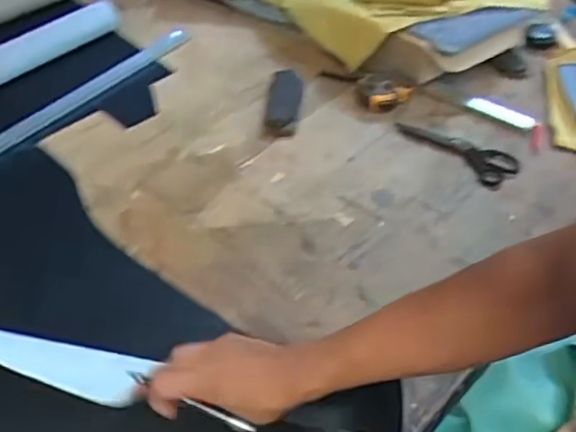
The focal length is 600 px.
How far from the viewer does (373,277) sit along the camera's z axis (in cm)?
78.2

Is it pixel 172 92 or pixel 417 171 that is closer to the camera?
pixel 417 171

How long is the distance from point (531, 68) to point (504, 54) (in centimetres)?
6.8

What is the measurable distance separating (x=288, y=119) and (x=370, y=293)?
0.36 meters

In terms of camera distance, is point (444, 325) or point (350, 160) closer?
point (444, 325)

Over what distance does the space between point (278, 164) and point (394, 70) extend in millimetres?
259

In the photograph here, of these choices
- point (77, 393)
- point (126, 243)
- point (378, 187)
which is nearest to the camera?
point (77, 393)

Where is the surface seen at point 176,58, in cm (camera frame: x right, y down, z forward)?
(-20.3, -28.7, 109.0)

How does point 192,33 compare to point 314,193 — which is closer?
point 314,193

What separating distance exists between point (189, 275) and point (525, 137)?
580 mm

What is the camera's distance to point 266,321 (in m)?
0.76

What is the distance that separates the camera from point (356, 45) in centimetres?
109.0

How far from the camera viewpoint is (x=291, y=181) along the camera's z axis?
905 millimetres

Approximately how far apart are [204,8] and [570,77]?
69.7 centimetres

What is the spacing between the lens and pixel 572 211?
86.4cm

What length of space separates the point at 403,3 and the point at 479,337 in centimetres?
69.2

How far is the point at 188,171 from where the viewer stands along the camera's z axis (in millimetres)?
927

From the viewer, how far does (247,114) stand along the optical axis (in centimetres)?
100.5

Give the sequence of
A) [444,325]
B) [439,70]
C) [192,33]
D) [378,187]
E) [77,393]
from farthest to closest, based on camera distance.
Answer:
[192,33], [439,70], [378,187], [77,393], [444,325]

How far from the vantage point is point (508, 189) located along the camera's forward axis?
2.935 ft

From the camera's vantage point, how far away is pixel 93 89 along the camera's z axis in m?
1.03

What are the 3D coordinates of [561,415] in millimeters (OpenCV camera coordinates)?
(633, 463, 1388)

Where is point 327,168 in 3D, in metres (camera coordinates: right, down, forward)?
(0.061, -0.073, 0.931)
